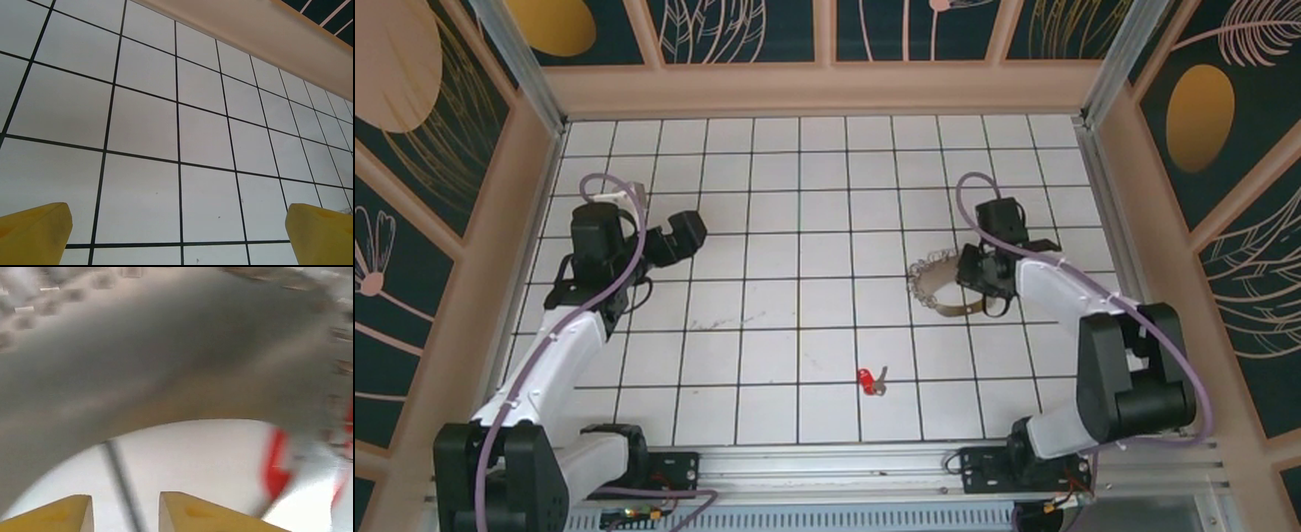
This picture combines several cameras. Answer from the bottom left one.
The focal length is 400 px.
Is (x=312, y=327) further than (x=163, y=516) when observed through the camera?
Yes

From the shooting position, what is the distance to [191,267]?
0.401ft

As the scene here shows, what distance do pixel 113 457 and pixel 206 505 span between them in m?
0.055

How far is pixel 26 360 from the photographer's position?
0.423 ft

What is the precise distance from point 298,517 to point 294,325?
0.191ft

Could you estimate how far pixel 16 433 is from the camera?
133mm

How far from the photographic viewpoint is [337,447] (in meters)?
0.128

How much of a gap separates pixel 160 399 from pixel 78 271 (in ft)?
0.161

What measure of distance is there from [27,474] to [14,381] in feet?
0.107

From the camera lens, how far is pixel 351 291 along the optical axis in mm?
121

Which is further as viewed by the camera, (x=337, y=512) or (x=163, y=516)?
(x=337, y=512)

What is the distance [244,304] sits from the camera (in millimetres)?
123

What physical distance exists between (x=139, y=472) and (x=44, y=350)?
5.1cm

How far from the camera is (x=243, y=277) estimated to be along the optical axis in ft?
0.400

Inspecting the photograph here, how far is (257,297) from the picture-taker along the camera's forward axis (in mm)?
123

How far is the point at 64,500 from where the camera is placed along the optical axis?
84 mm

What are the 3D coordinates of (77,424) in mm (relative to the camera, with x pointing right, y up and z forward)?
(-33, -8, 131)

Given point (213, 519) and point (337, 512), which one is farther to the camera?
point (337, 512)

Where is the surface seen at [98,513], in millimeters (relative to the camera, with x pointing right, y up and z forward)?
(-26, -38, 135)

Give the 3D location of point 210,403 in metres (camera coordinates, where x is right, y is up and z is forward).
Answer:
(0.010, -0.001, 0.128)

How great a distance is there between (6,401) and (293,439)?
0.307ft
